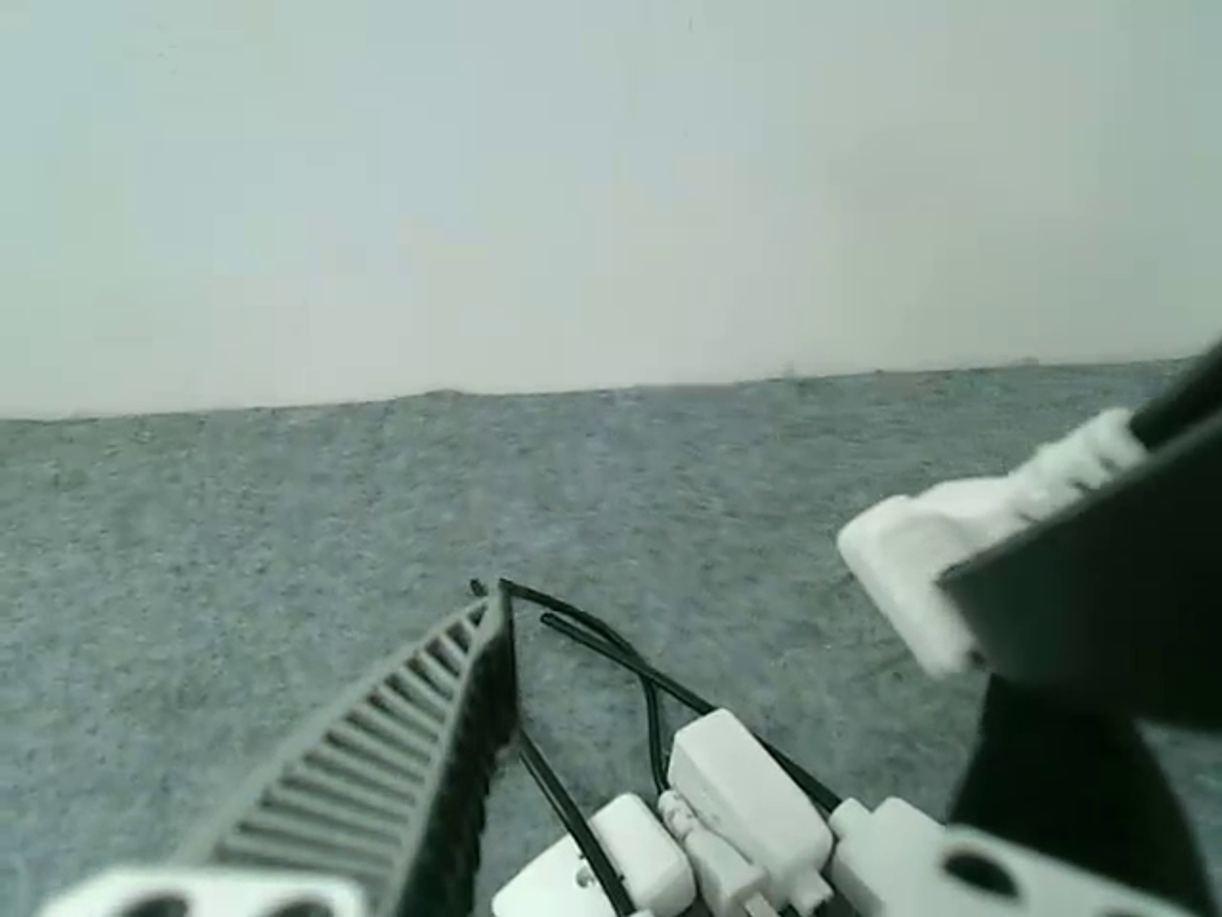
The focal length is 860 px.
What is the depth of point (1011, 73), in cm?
34.1
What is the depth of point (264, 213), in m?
0.377
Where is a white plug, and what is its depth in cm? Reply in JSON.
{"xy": [722, 772], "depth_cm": 22.7}
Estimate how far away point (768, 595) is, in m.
0.302
